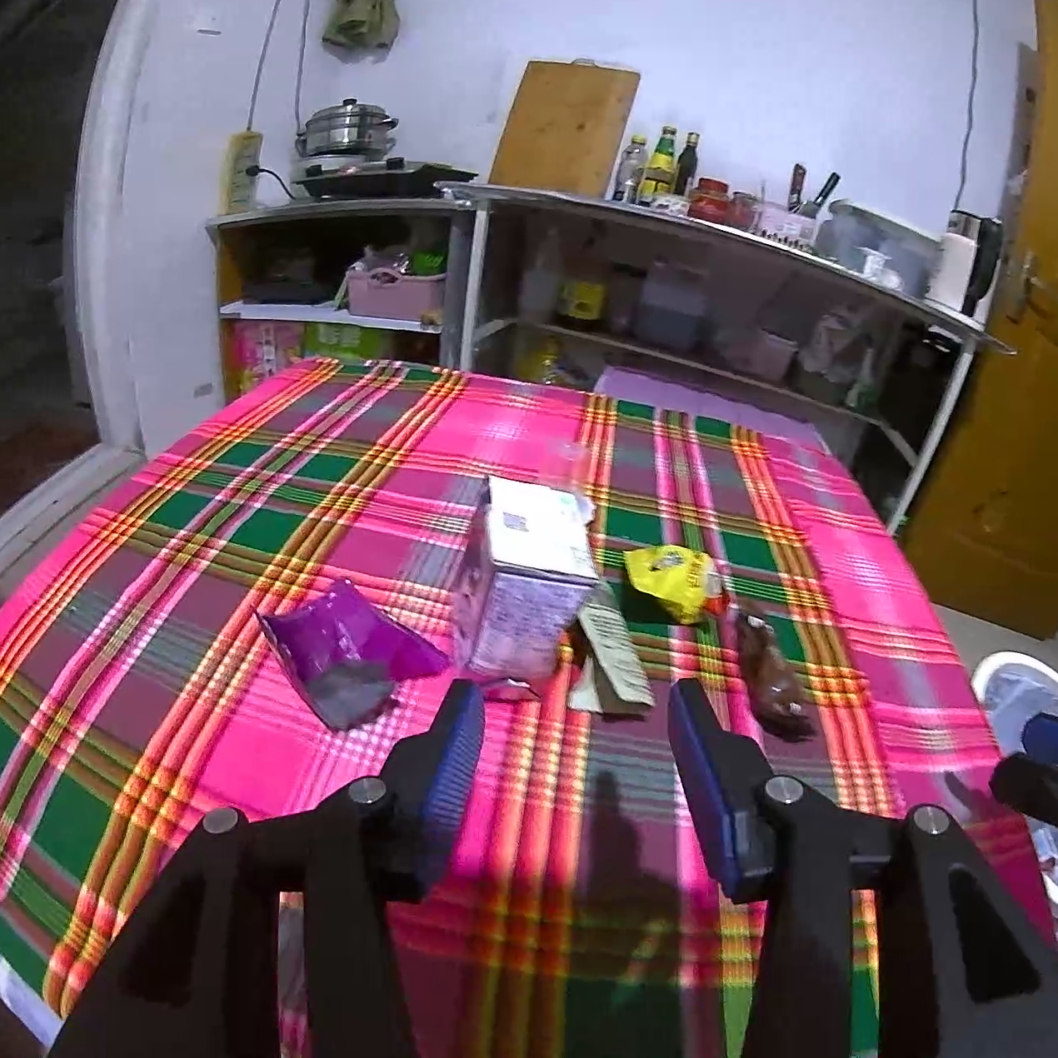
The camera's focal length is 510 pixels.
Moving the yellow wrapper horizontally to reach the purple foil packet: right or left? left
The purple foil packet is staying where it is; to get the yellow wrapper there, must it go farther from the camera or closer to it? closer
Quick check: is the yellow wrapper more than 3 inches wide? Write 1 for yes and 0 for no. 0
